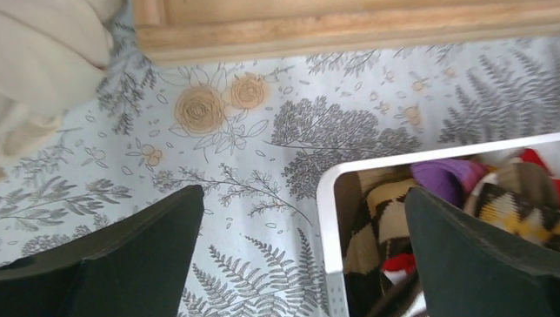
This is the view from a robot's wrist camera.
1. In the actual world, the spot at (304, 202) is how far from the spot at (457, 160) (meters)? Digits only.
0.124
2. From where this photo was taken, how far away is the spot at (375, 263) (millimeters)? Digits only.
289
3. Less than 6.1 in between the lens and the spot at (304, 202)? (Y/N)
N.
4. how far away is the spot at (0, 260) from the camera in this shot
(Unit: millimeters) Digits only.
300
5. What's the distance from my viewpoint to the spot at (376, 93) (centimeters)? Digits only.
31.3
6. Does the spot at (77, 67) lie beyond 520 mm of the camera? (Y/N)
N.
